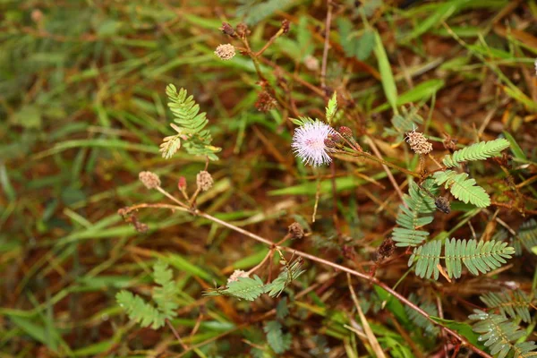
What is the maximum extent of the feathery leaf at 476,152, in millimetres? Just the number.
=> 26
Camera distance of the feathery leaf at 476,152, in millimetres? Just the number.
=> 294
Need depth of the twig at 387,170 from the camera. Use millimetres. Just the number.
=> 370
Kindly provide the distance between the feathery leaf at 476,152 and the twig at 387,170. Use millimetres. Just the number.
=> 79
